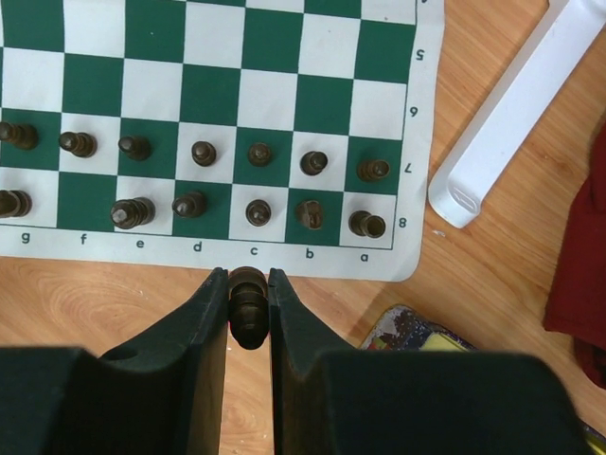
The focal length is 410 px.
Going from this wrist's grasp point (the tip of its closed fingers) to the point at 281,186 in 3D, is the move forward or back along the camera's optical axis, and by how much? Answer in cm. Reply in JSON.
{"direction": "forward", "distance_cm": 12.0}

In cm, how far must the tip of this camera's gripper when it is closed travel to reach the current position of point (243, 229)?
12.2

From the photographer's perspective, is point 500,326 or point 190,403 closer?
point 190,403

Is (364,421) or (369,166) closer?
(364,421)

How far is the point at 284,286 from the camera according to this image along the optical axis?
0.394 feet

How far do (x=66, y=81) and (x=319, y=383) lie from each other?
0.275m

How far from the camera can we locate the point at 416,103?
0.278 metres

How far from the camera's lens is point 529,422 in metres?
0.032

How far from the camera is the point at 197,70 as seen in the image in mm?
253

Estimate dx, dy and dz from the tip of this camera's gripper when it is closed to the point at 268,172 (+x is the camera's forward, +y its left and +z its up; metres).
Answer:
(0.118, 0.003, 0.054)

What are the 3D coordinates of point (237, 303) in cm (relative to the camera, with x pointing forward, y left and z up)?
(12.2, 2.0, -2.3)

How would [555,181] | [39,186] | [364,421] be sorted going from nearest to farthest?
[364,421]
[39,186]
[555,181]

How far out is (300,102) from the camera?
0.872 feet

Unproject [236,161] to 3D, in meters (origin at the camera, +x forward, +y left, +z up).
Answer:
(0.262, 0.044, 0.043)

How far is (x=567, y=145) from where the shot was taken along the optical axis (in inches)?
11.82

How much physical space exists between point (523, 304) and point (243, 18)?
275mm

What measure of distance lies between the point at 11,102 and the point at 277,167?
172 millimetres

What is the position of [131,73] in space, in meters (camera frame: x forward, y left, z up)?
(0.247, 0.109, 0.097)

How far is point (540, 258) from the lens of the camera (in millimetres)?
304

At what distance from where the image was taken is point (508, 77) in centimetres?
27.6

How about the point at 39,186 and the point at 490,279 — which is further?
the point at 490,279

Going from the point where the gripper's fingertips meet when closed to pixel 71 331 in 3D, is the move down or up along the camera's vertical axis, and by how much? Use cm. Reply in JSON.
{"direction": "down", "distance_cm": 5.0}

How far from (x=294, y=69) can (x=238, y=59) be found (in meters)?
0.037

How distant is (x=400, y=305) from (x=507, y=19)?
0.207 meters

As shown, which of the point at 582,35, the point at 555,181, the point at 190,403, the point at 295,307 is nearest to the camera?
the point at 190,403

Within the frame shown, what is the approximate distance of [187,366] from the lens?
0.063 meters

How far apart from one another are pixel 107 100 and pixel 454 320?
0.911 ft
